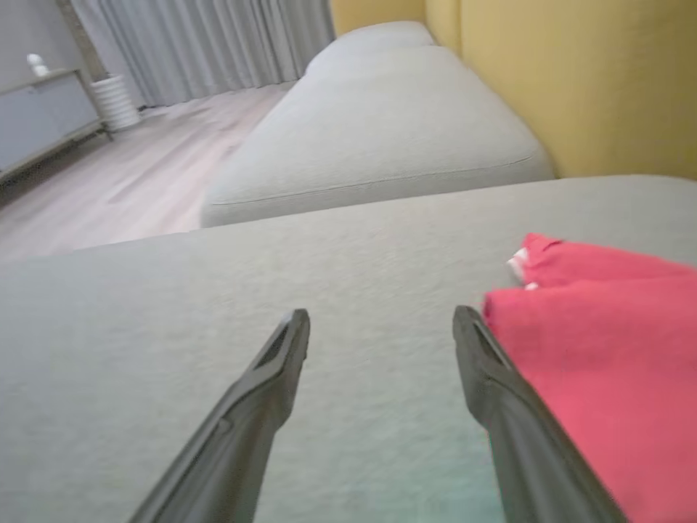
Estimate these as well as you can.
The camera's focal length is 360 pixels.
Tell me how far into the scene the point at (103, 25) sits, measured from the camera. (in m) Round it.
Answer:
Looks like 3.33m.
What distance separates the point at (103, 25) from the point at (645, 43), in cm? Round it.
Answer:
Estimated: 425cm.
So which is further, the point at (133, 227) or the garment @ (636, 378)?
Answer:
I'd go with the point at (133, 227).
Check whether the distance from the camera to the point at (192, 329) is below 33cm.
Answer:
yes
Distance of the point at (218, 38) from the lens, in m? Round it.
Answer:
That's 3.35m.
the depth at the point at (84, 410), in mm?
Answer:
Somewhere near 210mm.
